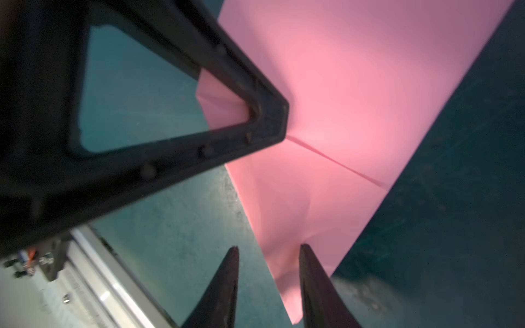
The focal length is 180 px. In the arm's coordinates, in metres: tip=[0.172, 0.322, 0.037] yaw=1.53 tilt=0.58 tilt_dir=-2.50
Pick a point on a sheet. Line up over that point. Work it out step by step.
Sheet: pixel (355, 85)
Going straight down, the gripper lands at: (277, 234)
Error right in the picture ≈ 0.043 m
Error up in the picture ≈ 0.079 m
Picture right, in the arm's axes = (cos(yaw), sin(yaw)) = (cos(1.53), sin(1.53)) = (0.041, 0.999)
Picture up, in the arm's axes = (-sin(yaw), cos(yaw)) = (-0.999, 0.041)
Move = error right × picture right + error up × picture up = 0.043 × (0.041, 0.999) + 0.079 × (-0.999, 0.041) = (-0.077, 0.046) m
Goal = tip + move = (0.172, 0.322) + (-0.077, 0.046) = (0.095, 0.368) m
Distance to move = √((-0.077)² + 0.046²) = 0.090 m
Already lined up (within 0.02 m)? 0.090 ≥ 0.02, so no
